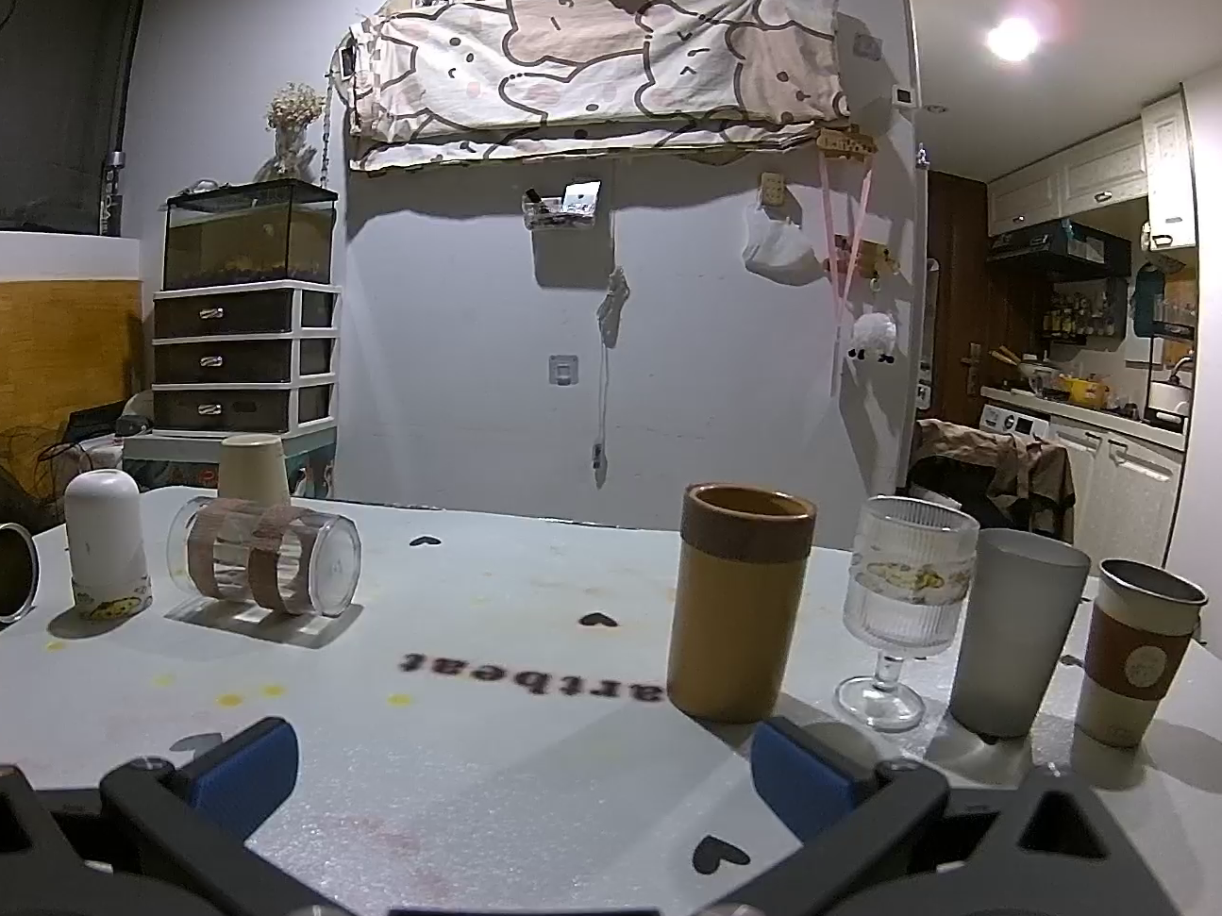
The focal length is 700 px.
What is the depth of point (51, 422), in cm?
118.6
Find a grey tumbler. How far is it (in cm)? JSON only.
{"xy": [1016, 631], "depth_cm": 32.2}
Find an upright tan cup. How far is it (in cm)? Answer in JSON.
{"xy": [743, 600], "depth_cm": 34.7}
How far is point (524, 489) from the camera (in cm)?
136.5
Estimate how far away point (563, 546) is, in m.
0.663
